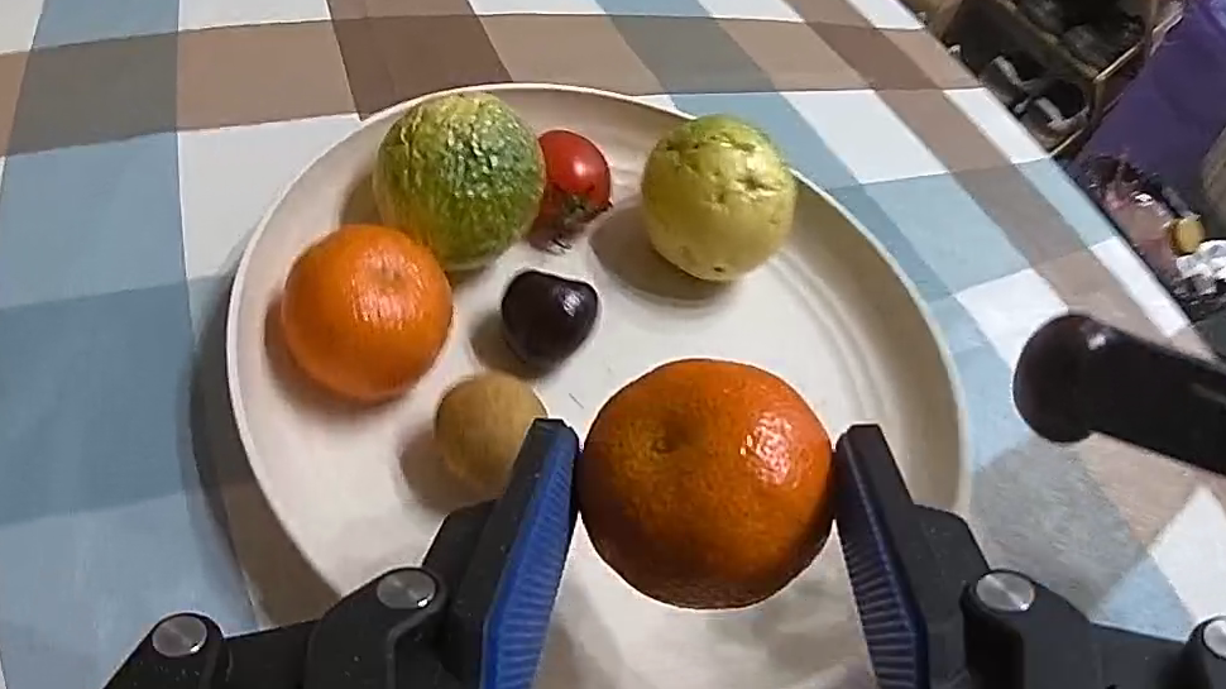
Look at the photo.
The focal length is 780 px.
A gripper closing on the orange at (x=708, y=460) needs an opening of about 3.8 centimetres.
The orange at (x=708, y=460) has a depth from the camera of 10.7 centimetres.
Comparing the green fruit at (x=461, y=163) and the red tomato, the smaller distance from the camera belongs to the green fruit.
